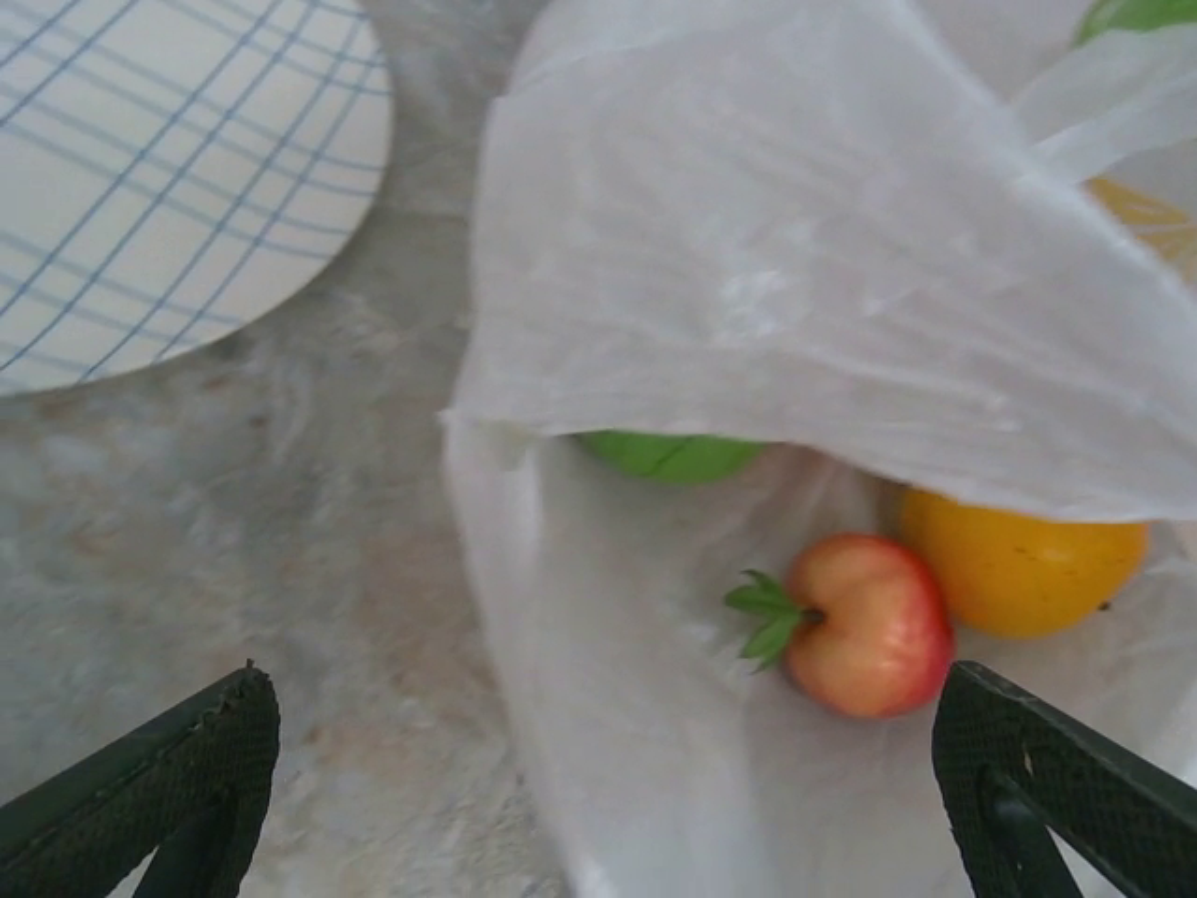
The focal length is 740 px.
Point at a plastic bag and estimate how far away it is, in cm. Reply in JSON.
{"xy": [805, 223], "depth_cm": 13.0}
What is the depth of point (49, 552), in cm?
19.0
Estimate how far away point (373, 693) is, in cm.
20.6
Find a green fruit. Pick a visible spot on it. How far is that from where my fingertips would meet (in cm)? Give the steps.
Where the fingertips would meet: at (606, 704), depth ~ 9.6 cm
Green fruit: at (676, 459), depth ~ 23.0 cm
Ahead = object depth - fingertip depth = 23.0 - 9.6 = 13.4 cm
Right of the fingertips ~ 2.4 cm
Down from the fingertips ~ -3.1 cm
Distance = sqrt(ahead**2 + right**2 + down**2) = sqrt(13.4**2 + 2.4**2 + (-3.1)**2) = 14.0 cm
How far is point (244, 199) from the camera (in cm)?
24.5
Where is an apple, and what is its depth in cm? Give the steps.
Position in the image: (857, 627)
Edge pixels: (815, 544), (872, 716)
Size in the image = sqrt((872 - 815)**2 + (716 - 544)**2) = 181 px
Physical size ~ 5.7 cm
Distance = focal length * physical size / size in the image = 740 * 5.7 / 181 = 23.3 cm
